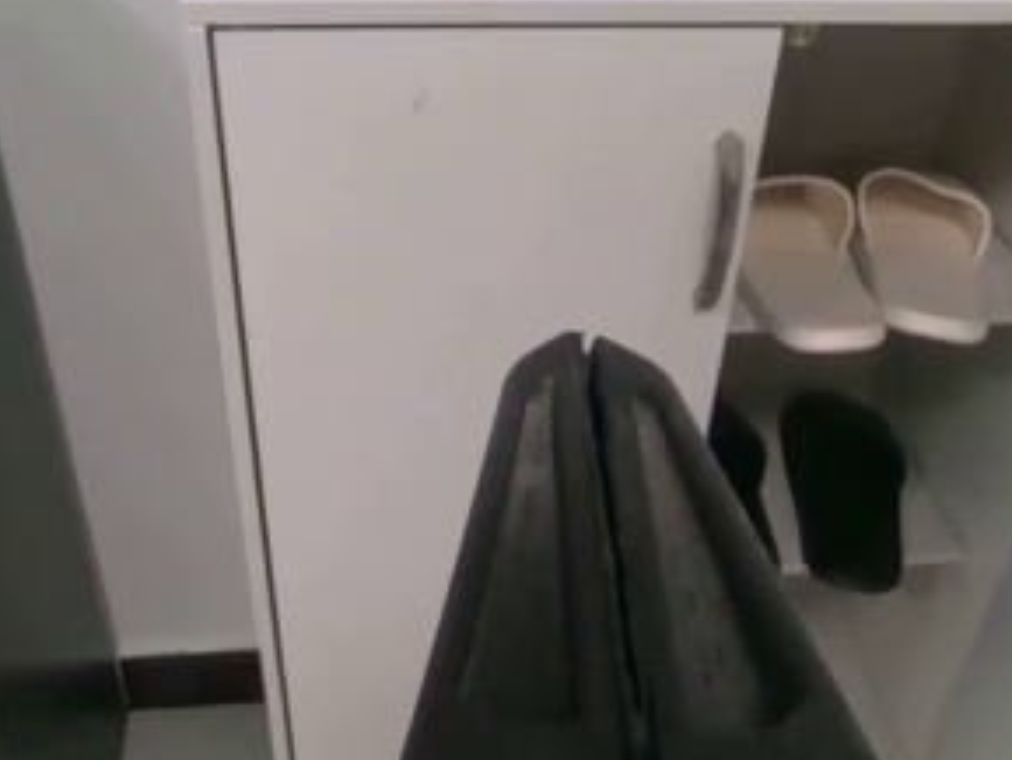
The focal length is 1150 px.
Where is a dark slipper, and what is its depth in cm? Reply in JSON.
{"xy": [842, 450], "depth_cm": 91.4}
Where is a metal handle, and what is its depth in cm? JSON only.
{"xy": [726, 145], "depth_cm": 57.9}
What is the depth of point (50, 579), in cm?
92.4
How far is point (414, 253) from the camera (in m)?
0.584
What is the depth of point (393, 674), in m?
0.787
